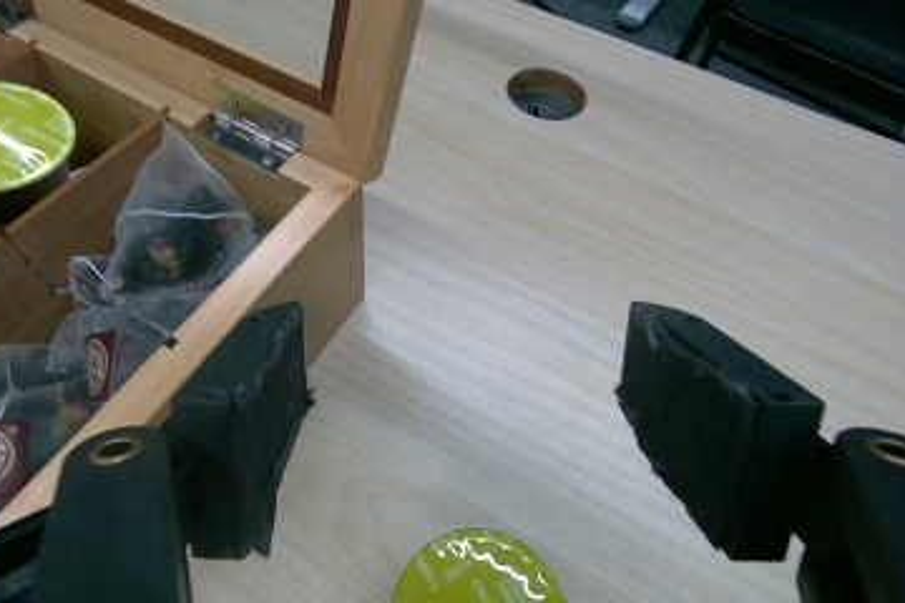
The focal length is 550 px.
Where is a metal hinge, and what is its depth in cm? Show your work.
Pixel: (250, 129)
Edge pixels: (243, 155), (265, 110)
Apparent size = √((265 − 243)² + (155 − 110)²) = 50 px
Physical size ≈ 1.8 cm
Distance = focal length × physical size ÷ apparent size = 550 × 1.8 ÷ 50 = 19.8 cm
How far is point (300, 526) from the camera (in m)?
0.198
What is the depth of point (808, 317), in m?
0.262
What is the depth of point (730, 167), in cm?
31.4
